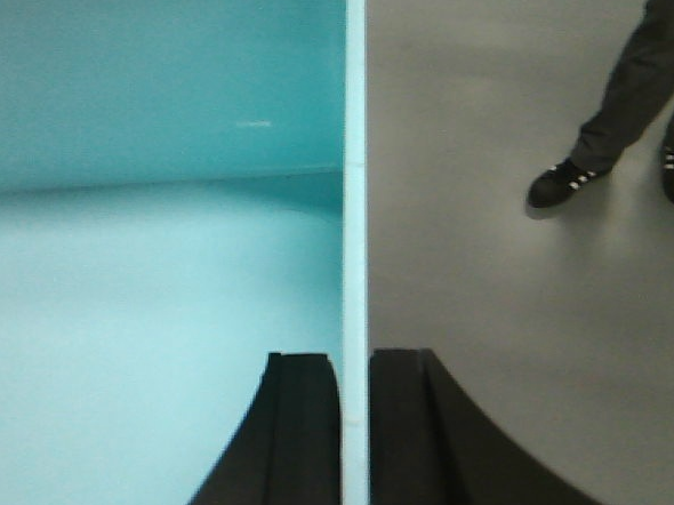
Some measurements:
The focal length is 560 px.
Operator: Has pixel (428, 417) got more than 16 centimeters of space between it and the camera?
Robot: no
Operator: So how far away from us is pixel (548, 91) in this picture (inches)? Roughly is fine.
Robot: 60 inches.
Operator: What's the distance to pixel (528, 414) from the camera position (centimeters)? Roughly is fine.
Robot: 124 centimeters.
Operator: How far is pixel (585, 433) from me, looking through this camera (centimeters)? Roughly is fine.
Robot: Roughly 131 centimeters.
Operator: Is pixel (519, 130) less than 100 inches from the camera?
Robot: yes
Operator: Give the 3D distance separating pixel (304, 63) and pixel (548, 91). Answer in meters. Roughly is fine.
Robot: Best guess: 1.45 meters.
